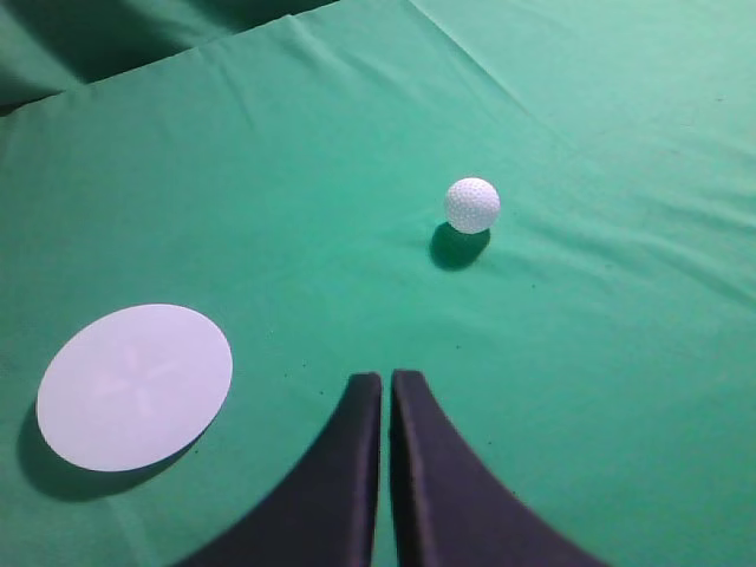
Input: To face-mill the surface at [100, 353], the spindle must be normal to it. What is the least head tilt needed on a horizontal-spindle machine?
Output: 83°
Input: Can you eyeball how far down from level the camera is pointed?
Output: 51°
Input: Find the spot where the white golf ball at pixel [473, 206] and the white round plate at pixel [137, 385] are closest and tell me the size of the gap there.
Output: 173 millimetres
